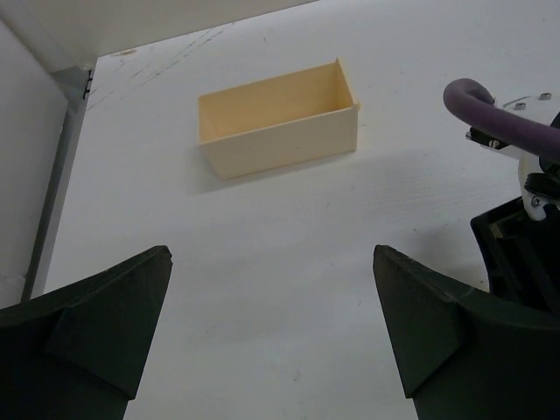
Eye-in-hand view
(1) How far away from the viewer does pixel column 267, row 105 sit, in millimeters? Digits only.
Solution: 410
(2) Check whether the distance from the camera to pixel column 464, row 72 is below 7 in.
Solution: nope
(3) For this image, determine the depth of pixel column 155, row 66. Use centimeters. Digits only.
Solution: 54.9
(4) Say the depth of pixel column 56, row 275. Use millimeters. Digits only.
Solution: 402
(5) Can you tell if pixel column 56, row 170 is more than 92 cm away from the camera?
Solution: nope
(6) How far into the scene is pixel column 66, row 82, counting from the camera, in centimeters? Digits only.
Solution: 63.2
